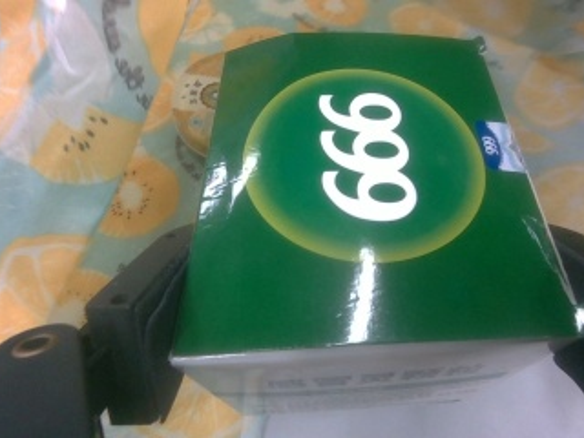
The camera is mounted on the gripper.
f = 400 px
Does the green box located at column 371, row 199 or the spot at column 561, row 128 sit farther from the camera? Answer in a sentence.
Of the green box located at column 371, row 199 and the spot at column 561, row 128, the more distant from the viewpoint is the spot at column 561, row 128.
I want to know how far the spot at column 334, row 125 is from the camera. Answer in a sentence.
From where the picture was taken, the spot at column 334, row 125 is about 7.9cm away.
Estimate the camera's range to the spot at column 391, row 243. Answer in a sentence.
In camera coordinates, the spot at column 391, row 243 has a depth of 6.7cm.
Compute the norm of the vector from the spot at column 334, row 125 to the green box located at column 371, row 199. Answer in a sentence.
The spot at column 334, row 125 and the green box located at column 371, row 199 are 1.9cm apart.
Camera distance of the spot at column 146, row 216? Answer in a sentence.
The distance between the lens and the spot at column 146, row 216 is 20.5cm.
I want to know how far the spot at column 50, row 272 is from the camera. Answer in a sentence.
By my estimate, the spot at column 50, row 272 is 19.2cm from the camera.
